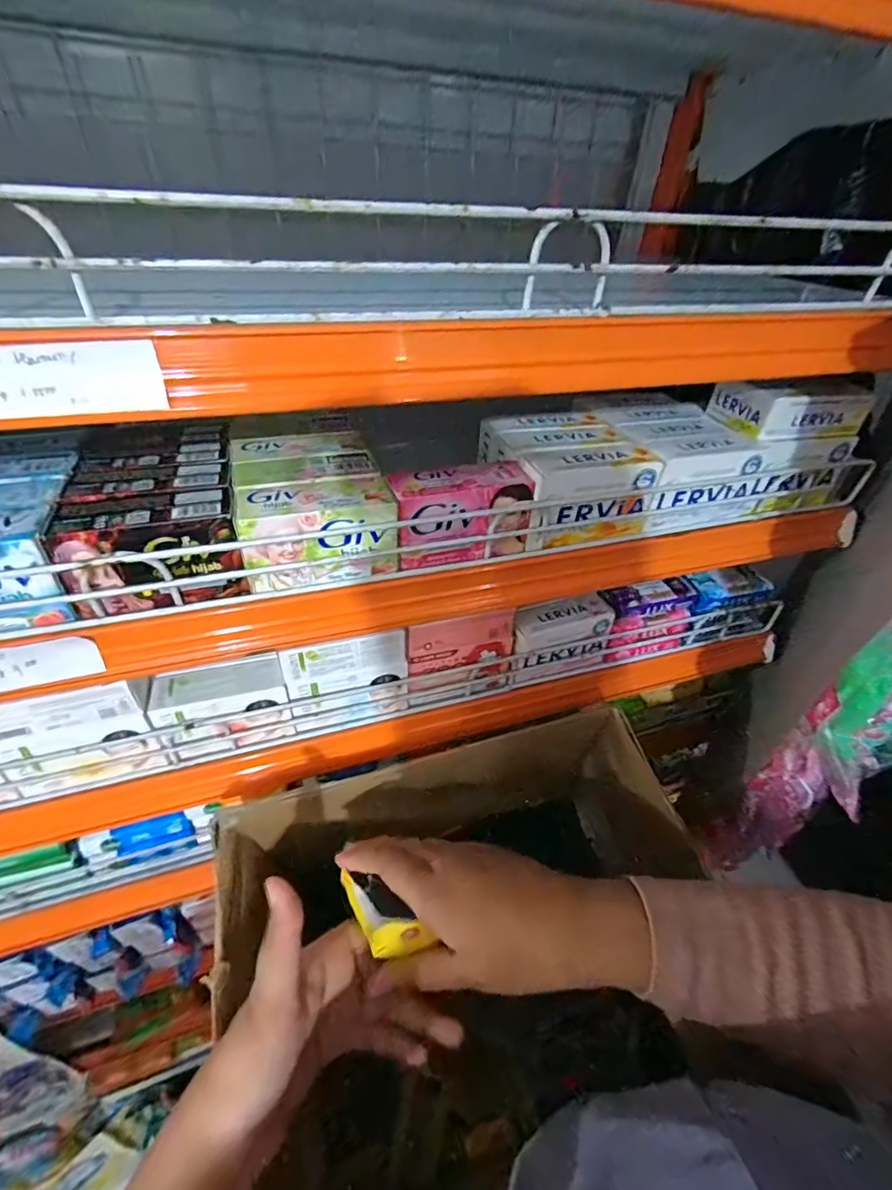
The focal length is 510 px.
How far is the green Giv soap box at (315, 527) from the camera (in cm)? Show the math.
Edges: (236, 538), (398, 521)
Real size ≈ 10.1 cm
Size in pixels = √((398 - 236)² + (538 - 521)²) = 163 px
Depth = focal length × real size / size in pixels = 510 × 10.1 / 163 = 31.6 cm
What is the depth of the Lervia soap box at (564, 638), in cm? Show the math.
Edges: (514, 626), (612, 626)
Real size ≈ 9.0 cm
Size in pixels = 612 - 514 = 98 px
Depth = focal length × real size / size in pixels = 510 × 9.0 / 98 = 46.8 cm
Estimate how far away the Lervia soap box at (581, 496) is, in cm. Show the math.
Edges: (518, 463), (661, 463)
Real size ≈ 10.2 cm
Size in pixels = 661 - 518 = 143 px
Depth = focal length × real size / size in pixels = 510 × 10.2 / 143 = 36.4 cm
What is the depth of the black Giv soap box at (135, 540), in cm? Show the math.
Edges: (50, 560), (234, 530)
Real size ≈ 10.8 cm
Size in pixels = √((234 - 50)² + (560 - 530)²) = 186 px
Depth = focal length × real size / size in pixels = 510 × 10.8 / 186 = 29.6 cm
